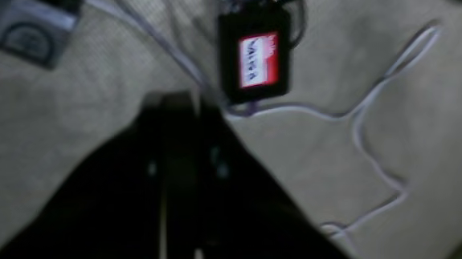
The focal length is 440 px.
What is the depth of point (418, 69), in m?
0.761
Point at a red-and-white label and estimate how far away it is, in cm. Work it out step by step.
Pixel: (259, 64)
Endpoints: (257, 36), (258, 85)
Size in pixels = sqrt((258 - 257)**2 + (85 - 36)**2) = 49 px
Physical size ~ 6.9 cm
Depth = focal length * physical size / size in pixels = 440 * 6.9 / 49 = 62.0 cm
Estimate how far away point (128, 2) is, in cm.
58.7
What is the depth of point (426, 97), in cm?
79.4
